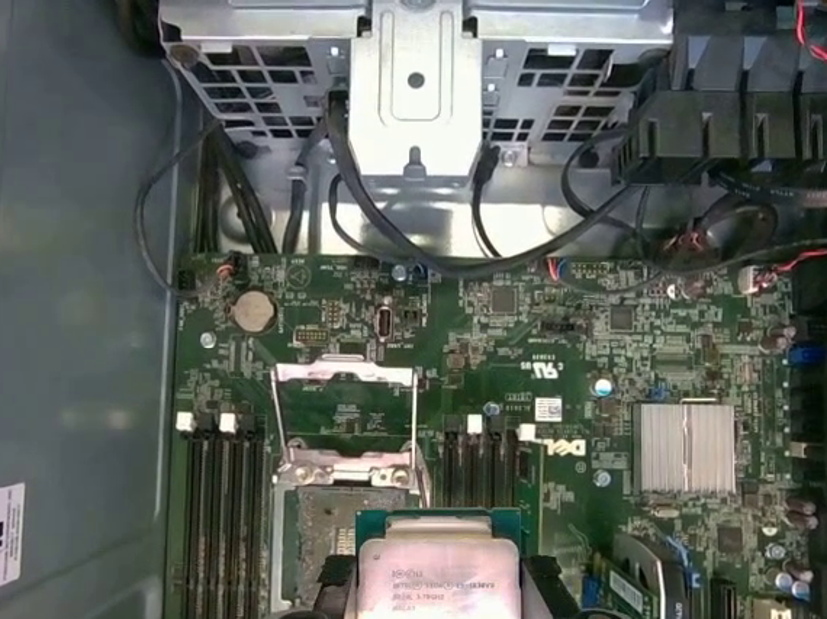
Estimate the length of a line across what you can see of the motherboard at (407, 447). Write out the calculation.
True span ≈ 29.4 cm
Edge pixels: (175, 435), (789, 468)
Span in pixels = sqrt((789 - 175)^2 + (468 - 435)^2) = 615 px
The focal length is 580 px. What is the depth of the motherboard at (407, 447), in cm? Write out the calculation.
Distance = focal length * true span / span in pixels = 580 * 29.4 / 615 = 27.7 cm
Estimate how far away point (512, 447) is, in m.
0.273
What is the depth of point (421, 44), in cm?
21.0
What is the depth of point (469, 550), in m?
0.153
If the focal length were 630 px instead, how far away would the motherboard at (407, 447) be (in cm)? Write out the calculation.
Distance = focal length * true span / span in pixels = 630 * 29.4 / 615 = 30.1 cm
